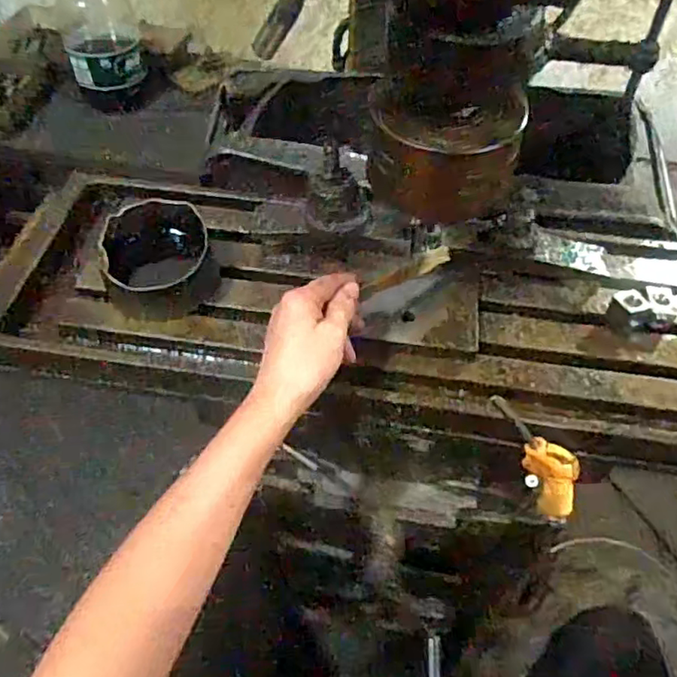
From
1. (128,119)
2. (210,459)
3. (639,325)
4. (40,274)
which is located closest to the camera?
(210,459)

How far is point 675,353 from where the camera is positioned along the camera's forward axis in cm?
55.3

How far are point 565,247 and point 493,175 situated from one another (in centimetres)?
10.0

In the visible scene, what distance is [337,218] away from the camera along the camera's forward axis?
22.34 inches

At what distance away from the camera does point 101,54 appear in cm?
132.9

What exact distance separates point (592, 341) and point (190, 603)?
40.3cm

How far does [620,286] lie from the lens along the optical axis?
1.911 feet

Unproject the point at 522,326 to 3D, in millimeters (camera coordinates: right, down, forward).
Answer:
(177, -13, 577)

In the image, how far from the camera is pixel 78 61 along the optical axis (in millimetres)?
1316

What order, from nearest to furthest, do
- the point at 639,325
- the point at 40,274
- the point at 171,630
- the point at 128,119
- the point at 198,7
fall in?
1. the point at 171,630
2. the point at 639,325
3. the point at 40,274
4. the point at 128,119
5. the point at 198,7

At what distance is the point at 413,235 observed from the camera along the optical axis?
58.3 cm

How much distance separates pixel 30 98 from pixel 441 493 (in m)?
1.498

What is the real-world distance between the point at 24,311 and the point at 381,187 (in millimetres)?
365

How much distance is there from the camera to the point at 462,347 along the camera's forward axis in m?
0.538

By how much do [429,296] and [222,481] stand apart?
0.885 feet

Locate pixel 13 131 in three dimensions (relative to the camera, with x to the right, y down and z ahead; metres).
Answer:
(-0.837, -0.536, 1.501)

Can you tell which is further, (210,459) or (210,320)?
(210,320)

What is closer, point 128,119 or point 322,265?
point 322,265

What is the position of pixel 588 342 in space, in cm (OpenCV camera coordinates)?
(23.3, 0.2, 55.8)

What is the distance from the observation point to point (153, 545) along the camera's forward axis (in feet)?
1.191

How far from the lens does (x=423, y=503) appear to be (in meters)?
0.641

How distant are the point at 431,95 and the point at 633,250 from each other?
10.95 inches

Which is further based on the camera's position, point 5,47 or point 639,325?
point 5,47
